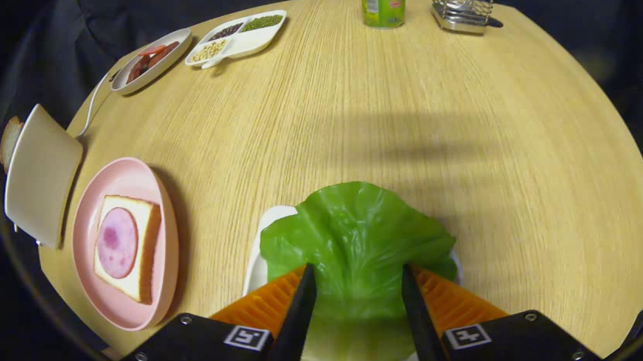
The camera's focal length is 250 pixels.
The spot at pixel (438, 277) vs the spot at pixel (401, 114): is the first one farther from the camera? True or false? false
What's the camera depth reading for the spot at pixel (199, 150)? about 238 mm
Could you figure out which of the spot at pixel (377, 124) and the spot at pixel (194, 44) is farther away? the spot at pixel (194, 44)
